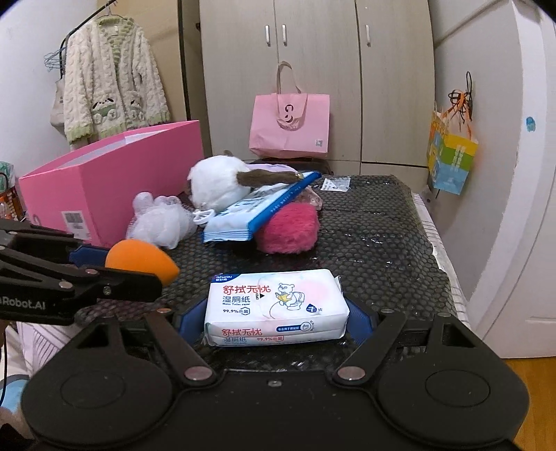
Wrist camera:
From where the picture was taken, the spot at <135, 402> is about 4.1 centimeters away.
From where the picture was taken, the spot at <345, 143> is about 105.8 centimeters away.
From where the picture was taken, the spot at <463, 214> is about 70.7 centimeters away.
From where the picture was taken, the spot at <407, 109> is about 91.5 centimeters away.
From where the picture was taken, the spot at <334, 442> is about 3.5 centimeters away.
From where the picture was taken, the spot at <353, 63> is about 86.1 centimeters away.
